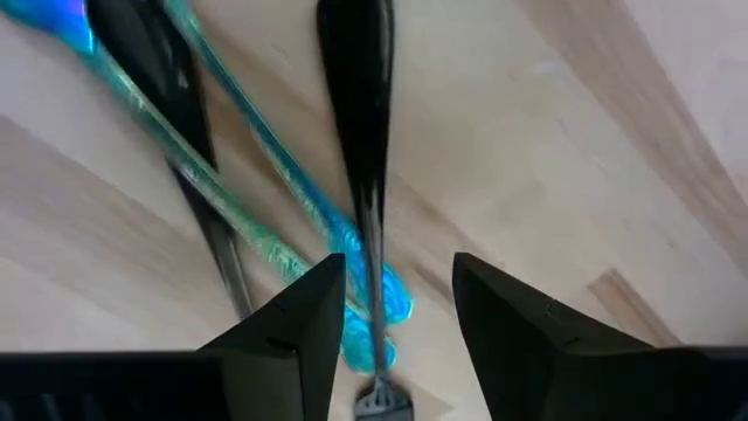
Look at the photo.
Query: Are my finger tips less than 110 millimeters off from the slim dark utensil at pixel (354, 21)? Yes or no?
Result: Yes.
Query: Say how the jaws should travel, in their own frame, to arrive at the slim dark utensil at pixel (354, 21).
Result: Left 15 millimeters, up 66 millimeters and forward 9 millimeters.
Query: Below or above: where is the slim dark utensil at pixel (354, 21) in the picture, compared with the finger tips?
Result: Above.
